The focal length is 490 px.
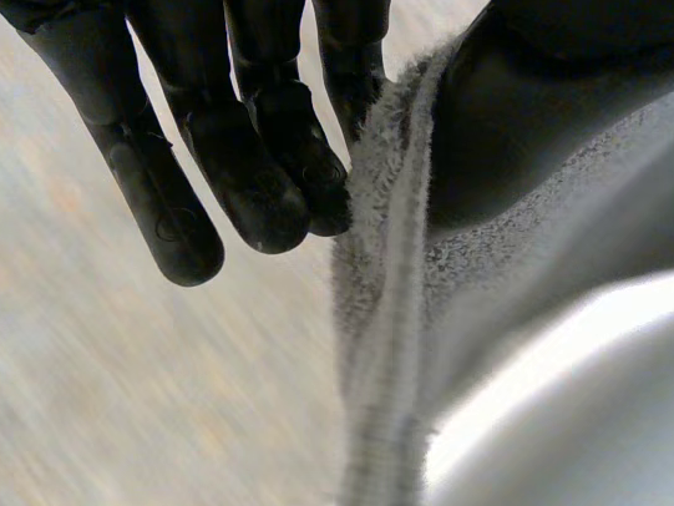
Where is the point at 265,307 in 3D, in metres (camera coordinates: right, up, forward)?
(-0.078, -0.060, 0.537)

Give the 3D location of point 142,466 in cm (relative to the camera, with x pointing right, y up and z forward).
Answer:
(-19.6, -21.6, 47.9)

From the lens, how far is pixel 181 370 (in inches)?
19.76

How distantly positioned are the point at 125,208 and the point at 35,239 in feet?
0.292

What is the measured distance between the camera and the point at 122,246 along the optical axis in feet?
1.643

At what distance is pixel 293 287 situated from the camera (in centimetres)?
55.0

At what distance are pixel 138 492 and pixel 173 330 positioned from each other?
16.4cm

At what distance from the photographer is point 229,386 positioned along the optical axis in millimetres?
514

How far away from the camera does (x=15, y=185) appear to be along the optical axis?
1.570 feet

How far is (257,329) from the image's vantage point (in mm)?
531

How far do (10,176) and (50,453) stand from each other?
27.3 centimetres

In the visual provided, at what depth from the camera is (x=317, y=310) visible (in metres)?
0.554

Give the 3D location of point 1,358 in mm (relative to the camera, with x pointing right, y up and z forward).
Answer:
(-320, -101, 456)

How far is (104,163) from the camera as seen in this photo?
0.505m

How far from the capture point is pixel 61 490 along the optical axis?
456mm

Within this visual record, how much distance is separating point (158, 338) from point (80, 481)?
155 mm

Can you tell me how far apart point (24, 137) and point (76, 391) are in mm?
258

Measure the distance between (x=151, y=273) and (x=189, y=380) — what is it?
0.390ft
